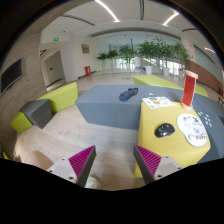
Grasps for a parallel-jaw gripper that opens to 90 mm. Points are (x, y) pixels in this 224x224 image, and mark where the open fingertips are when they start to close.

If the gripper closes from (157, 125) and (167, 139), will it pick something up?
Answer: Yes

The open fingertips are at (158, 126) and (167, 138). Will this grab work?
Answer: Yes

